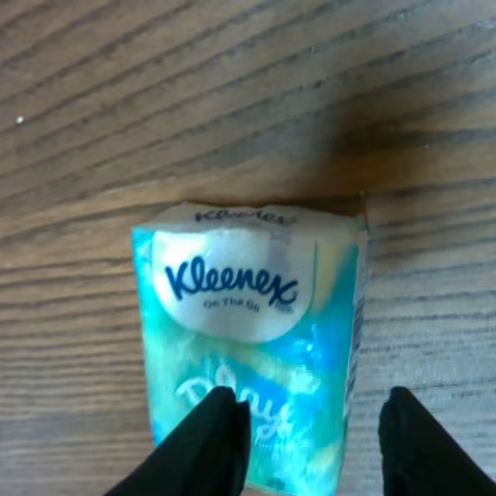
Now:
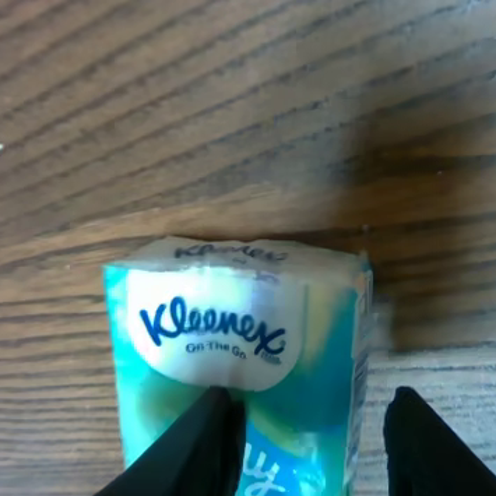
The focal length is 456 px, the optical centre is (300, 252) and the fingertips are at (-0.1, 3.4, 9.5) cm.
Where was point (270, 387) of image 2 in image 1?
[282, 335]
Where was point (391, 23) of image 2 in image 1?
[387, 10]
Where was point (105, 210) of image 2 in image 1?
[123, 179]
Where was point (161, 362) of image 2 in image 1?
[182, 316]
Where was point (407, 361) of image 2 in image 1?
[397, 310]
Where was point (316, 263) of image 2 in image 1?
[322, 224]
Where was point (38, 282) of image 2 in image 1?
[58, 247]
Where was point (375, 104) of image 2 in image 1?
[372, 83]
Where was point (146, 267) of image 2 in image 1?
[170, 229]
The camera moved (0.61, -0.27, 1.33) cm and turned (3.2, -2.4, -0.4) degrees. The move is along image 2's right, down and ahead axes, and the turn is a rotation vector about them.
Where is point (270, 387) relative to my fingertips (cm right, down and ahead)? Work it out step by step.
Same point in image 1: (282, 335)
Lens distortion: small
Without the rotation = (282, 335) rotated by (-3.2, 2.4, 0.4) degrees = (300, 361)
Disparity in x = 300 - 270 = 30 px
Pixels from centre = 300 - 300 = 0 px
Depth = (focal length · move right - pixels from centre · move ahead) / disparity = (456 · 0.61 - 0 · 1.33) / 30 = (278.16 - 0) / 30 = 278.16 / 30 = 9.3 cm
Right of the camera = (x - centre x) · depth / focal length = (270 - 300) · 9.3 / 456 = -0.6 cm
Down from the camera = (y - centre y) · depth / focal length = (387 - 252) · 9.3 / 456 = 2.8 cm
Offset = (right, down, depth) - fingertips = (-0.6, 2.8, 9.3) - (-0.1, 3.4, 9.5) = (-0.5, -0.6, -0.2) cm
If I closed now, would that point be between the fingertips? yes
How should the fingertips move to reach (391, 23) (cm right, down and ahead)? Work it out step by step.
Same point in image 1: (387, 10)
Lens distortion: small
Without the rotation = (387, 10) rotated by (-3.2, 2.4, 0.4) degrees = (406, 40)
Disparity in y = 40 - 23 = 17 px
Pixels from centre = 40 - 252 = -212 px
Depth = (focal length · move down - pixels from centre · move ahead) / disparity = (456 · (-0.27) - (-212) · 1.33) / 17 = (-123.12 - (-281.96)) / 17 = 158.84 / 17 = 9.3 cm
Right of the camera = (x - centre x) · depth / focal length = (391 - 300) · 9.3 / 456 = 1.9 cm
Down from the camera = (y - centre y) · depth / focal length = (23 - 252) · 9.3 / 456 = -4.7 cm
Offset = (right, down, depth) - fingertips = (1.9, -4.7, 9.3) - (-0.1, 3.4, 9.5) = (2.0, -8.1, -0.2) cm
If I closed now, would that point be between the fingertips? no
